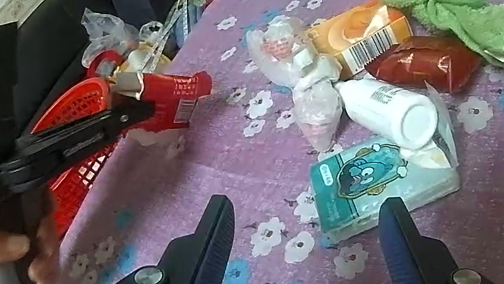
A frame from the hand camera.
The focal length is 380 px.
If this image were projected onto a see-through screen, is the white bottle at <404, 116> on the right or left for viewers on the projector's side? right
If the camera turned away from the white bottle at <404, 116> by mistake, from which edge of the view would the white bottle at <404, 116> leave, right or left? right
